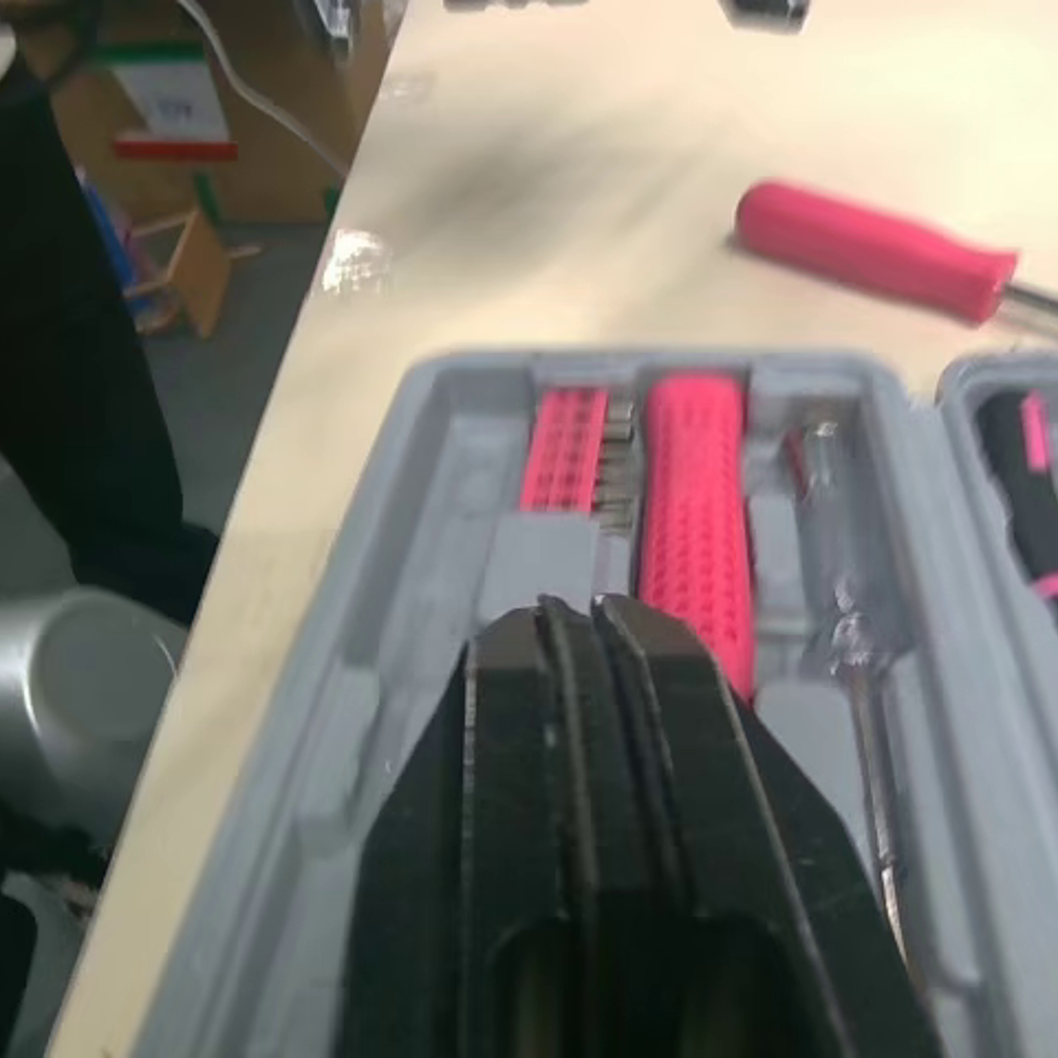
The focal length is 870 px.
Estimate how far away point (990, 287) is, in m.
0.242
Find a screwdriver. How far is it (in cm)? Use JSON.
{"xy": [876, 252], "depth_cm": 26.0}
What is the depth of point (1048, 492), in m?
0.175
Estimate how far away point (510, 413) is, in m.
0.227
